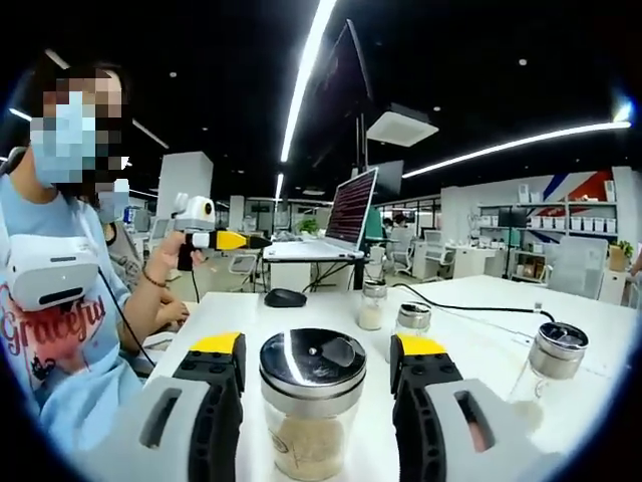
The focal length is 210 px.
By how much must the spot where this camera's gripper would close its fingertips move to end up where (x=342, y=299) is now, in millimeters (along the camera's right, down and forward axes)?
(51, 103, 423)

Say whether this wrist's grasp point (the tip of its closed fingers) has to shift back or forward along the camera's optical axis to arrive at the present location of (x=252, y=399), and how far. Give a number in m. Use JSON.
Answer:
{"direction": "forward", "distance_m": 0.046}

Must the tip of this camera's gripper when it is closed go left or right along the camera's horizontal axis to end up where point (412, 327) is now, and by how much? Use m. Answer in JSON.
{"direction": "right", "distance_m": 0.105}

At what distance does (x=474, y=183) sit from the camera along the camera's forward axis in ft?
12.678

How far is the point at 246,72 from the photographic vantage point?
184.1 cm

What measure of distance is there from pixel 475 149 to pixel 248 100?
13.036 feet

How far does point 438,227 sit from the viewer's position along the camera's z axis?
4566 millimetres

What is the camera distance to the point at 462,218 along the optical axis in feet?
13.509

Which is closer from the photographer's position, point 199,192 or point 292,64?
point 292,64

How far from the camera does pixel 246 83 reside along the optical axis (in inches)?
81.06

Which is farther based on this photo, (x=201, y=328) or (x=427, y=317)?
(x=201, y=328)

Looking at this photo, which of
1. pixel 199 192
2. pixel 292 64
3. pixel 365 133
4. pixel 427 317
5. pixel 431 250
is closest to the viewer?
pixel 427 317

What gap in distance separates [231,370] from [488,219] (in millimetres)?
5249

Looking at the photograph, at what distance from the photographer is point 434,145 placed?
130.52 inches

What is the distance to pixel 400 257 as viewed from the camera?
260.9 cm

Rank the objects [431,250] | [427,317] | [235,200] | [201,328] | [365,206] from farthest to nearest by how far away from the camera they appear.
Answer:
[235,200] → [431,250] → [365,206] → [201,328] → [427,317]

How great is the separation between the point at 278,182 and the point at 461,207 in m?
4.511

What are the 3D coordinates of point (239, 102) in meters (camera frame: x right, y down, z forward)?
(-1.177, -2.025, 2.474)

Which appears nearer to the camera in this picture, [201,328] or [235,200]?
[201,328]

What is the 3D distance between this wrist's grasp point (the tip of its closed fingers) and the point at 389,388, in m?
0.160

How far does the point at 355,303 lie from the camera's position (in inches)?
20.59

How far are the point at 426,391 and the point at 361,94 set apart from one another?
561mm

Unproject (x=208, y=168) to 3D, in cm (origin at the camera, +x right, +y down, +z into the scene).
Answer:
(-256.6, -167.4, 421.0)

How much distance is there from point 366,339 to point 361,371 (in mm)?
278

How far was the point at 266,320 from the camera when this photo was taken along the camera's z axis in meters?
0.389

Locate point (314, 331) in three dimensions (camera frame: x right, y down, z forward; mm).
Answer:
(-3, 54, 117)

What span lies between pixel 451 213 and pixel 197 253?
5.282 metres
